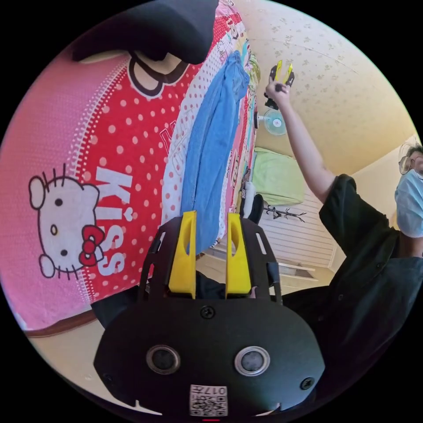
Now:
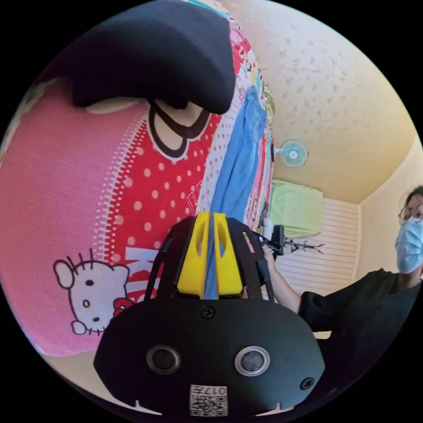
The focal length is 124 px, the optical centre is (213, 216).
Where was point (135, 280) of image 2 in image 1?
[105, 206]
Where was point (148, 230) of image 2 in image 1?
[120, 153]
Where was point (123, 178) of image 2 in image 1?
[102, 106]
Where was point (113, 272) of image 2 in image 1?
[83, 192]
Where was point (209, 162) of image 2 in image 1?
[184, 106]
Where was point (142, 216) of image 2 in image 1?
[115, 139]
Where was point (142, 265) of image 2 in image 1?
[112, 189]
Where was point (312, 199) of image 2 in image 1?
[294, 169]
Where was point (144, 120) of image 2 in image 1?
[125, 67]
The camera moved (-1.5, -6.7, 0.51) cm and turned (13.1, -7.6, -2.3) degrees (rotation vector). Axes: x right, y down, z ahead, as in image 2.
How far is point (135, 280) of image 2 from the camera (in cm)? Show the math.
In image 1: (105, 206)
Lens distortion: too large to triangulate
Estimated depth ≈ 12.2 cm
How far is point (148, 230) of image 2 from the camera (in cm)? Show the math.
In image 1: (120, 153)
Lens distortion: too large to triangulate
Estimated depth ≈ 13.6 cm
